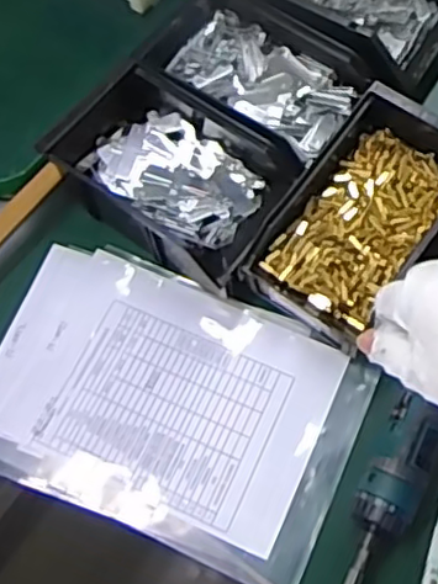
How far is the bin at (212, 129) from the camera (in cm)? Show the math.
Edge pixels: (79, 105), (260, 232)
True size ≈ 17.0 cm
Size in pixels = sqrt((260 - 79)^2 + (232 - 105)^2) = 221 px
Focal length ≈ 760 px
Distance from the camera = focal length * true size / size in pixels = 760 * 17.0 / 221 = 58.5 cm
